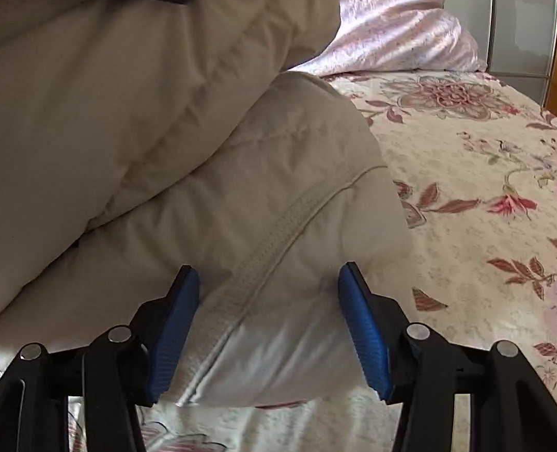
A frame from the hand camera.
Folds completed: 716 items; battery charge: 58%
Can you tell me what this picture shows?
A gripper with two dark fingers is close to a large beige fabric item with a stitched seam, resting on a flower-patterned sheet.
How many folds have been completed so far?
So far, 716 items have been folded.
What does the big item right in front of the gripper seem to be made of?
Soft, smooth fabric
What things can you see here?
I can see two dark gripper fingers, a large beige fabric item, a floral sheet and a shiny pale pink cloth item at the back.
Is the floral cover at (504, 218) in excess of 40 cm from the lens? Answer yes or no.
No.
